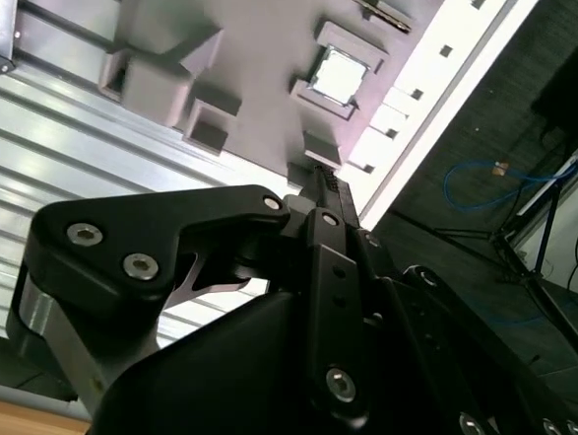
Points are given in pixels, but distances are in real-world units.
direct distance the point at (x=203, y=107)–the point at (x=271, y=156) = 86 mm
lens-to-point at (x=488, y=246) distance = 1442 mm
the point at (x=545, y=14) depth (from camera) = 1048 mm
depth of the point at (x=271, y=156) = 364 mm
